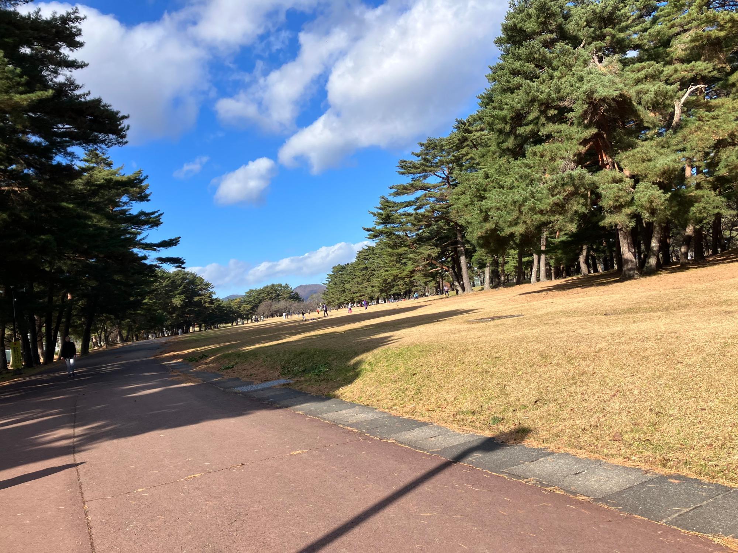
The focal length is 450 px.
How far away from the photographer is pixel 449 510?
398cm

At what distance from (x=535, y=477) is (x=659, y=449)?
149 centimetres

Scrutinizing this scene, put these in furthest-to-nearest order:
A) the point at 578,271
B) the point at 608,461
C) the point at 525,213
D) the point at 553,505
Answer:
the point at 578,271
the point at 525,213
the point at 608,461
the point at 553,505

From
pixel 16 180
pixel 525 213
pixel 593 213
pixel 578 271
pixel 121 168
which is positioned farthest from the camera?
pixel 578 271

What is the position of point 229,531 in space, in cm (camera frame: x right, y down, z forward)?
(-117, 215, 382)

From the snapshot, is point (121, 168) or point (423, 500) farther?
point (121, 168)

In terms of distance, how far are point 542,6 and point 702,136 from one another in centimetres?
1146

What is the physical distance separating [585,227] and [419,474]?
31998 millimetres

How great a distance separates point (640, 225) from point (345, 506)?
105 ft

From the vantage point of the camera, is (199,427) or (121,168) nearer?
(199,427)

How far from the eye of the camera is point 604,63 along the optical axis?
75.0ft

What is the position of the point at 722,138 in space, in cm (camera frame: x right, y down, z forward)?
(1641, -639, 2108)

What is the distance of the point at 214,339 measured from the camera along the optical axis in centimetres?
3694

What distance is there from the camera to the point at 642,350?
7.47 m

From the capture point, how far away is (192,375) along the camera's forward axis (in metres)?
15.7

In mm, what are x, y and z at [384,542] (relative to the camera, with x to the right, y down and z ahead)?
(121, 2052, 3506)

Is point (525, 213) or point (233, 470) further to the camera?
point (525, 213)

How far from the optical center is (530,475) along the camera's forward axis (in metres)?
4.75

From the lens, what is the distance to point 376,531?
3680 mm

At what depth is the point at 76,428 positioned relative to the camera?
27.7 feet

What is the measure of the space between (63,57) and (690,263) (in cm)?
3247

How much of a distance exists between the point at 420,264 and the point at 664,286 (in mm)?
35476

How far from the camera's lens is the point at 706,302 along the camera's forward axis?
43.9 ft
